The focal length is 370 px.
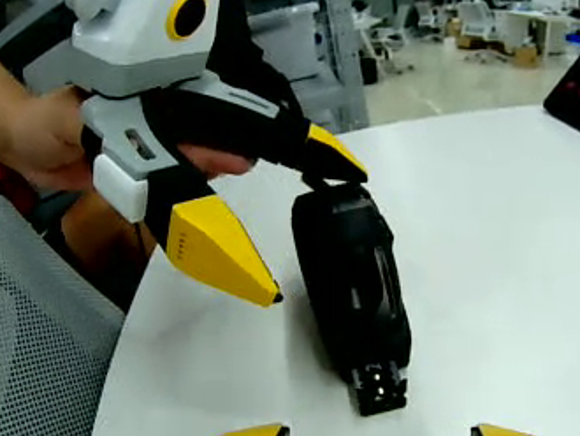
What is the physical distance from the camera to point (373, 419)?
165 millimetres

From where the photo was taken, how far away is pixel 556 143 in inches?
13.86

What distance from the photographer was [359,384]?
170 mm

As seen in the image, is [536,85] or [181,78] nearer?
[181,78]

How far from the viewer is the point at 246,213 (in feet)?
1.269

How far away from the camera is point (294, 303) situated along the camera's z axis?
9.99 inches

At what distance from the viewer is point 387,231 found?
17.3 centimetres

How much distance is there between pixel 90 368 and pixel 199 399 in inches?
4.66

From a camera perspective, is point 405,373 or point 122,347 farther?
point 122,347

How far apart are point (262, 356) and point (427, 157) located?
28.3cm

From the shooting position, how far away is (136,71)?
0.513 feet

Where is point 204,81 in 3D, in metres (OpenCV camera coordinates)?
(-0.056, -0.083, 0.216)

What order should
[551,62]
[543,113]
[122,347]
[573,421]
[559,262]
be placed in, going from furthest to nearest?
1. [551,62]
2. [543,113]
3. [122,347]
4. [559,262]
5. [573,421]

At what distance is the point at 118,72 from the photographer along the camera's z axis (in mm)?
151

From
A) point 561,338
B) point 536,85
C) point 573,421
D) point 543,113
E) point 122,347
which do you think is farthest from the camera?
point 536,85

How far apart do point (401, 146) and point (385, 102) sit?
259.2 cm

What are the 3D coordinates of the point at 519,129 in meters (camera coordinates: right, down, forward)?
(0.285, -0.120, 0.400)

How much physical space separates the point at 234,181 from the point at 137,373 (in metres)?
0.280

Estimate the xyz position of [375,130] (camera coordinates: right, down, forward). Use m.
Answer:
(0.113, -0.120, 0.490)

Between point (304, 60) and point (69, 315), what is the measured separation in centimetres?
100.2

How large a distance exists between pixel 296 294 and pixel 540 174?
0.263 metres

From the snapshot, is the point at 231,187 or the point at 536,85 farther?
the point at 536,85

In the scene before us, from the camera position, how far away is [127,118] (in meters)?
0.154
